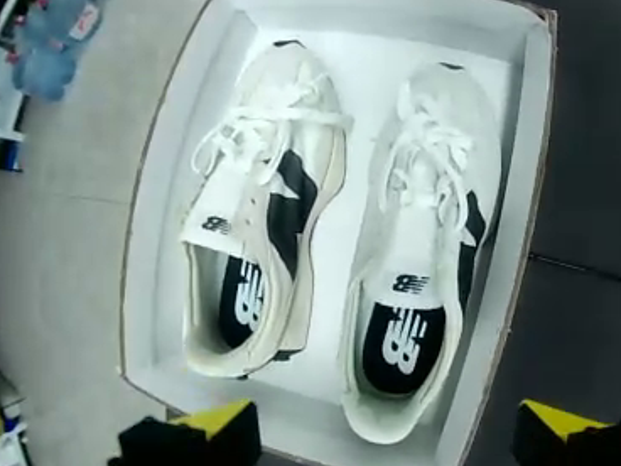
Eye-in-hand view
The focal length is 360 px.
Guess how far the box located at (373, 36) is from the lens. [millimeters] 322mm
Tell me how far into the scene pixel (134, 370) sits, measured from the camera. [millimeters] 282mm
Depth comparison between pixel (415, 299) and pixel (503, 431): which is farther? pixel (503, 431)
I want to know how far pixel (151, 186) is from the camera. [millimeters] 279mm
